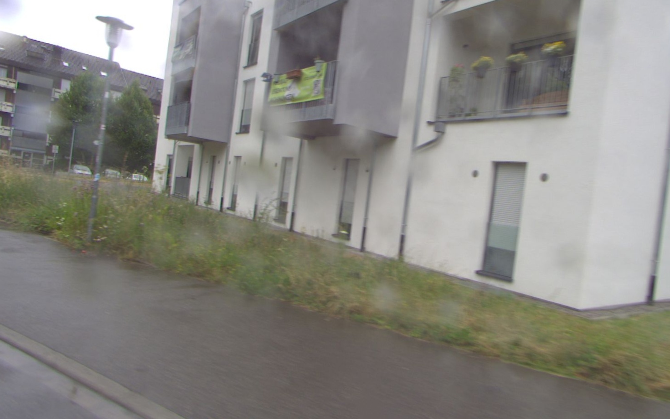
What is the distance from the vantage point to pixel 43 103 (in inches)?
2286

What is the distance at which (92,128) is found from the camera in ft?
175

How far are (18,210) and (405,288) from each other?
9244mm

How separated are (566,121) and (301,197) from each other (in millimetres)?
9535

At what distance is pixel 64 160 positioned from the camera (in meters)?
56.4

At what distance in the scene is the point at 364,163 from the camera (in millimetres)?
13176

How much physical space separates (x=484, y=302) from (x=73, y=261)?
23.0 ft

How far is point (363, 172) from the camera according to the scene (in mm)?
13185

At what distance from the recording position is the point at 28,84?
187 feet

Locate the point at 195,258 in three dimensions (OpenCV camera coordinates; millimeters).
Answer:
(-2356, 794, 7811)

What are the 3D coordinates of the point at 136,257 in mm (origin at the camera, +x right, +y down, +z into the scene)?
(-3584, 831, 8395)

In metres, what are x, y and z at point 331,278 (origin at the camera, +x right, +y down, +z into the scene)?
(-0.05, 1.02, 6.92)

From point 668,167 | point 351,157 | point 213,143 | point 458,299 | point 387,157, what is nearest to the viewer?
point 458,299

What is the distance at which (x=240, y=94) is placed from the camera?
21.0 metres

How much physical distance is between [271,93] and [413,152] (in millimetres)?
5124

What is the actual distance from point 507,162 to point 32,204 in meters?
11.2

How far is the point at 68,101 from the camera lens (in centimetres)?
5411

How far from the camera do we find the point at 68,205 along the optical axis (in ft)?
32.5

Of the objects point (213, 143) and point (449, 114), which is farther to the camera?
point (213, 143)

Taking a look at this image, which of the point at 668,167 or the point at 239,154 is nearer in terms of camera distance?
the point at 668,167

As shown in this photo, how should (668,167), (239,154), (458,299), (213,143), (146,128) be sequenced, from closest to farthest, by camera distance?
(458,299) → (668,167) → (239,154) → (213,143) → (146,128)

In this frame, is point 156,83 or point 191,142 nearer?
point 191,142

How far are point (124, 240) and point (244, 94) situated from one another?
1352cm
